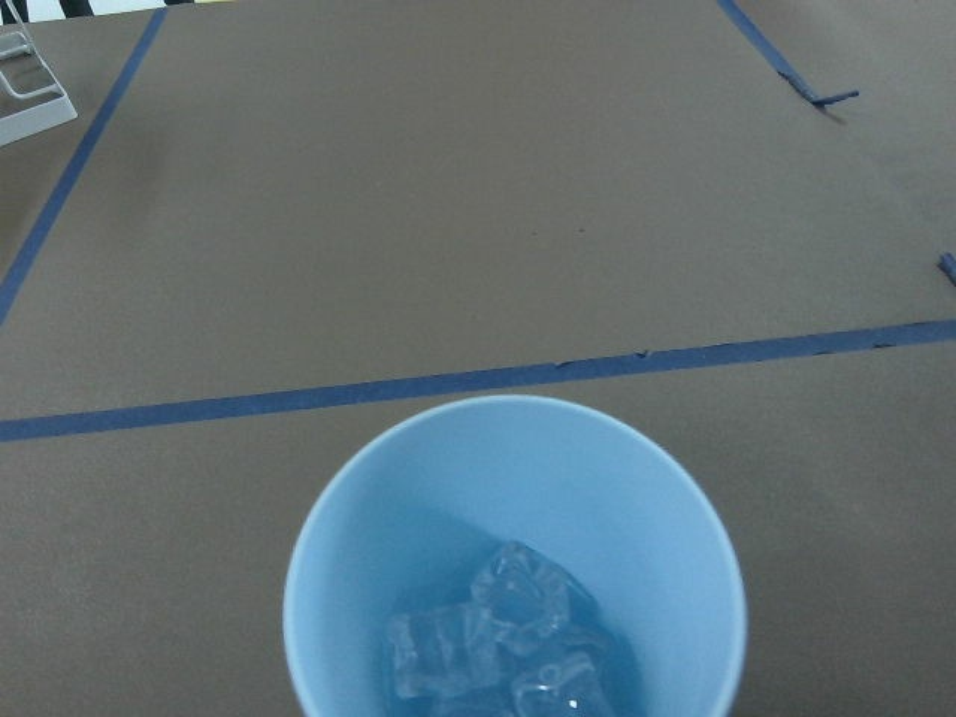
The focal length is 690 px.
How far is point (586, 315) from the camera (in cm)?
27.8
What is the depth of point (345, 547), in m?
0.135
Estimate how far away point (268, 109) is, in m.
0.403
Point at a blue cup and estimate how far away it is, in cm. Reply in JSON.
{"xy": [548, 474], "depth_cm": 15.3}
